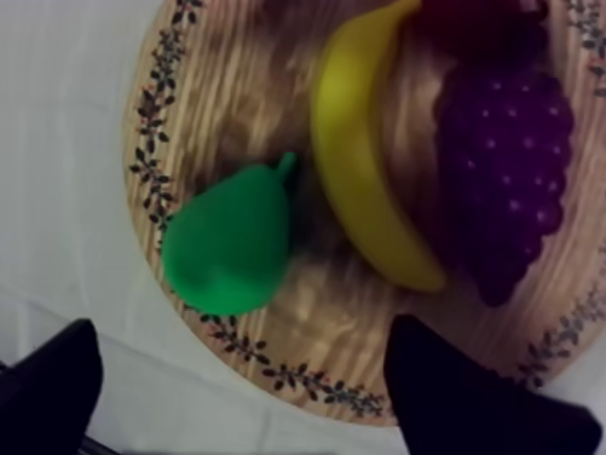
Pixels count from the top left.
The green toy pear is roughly 6 centimeters across.
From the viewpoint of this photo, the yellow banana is 21 centimeters away.
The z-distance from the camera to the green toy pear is 22 centimeters.
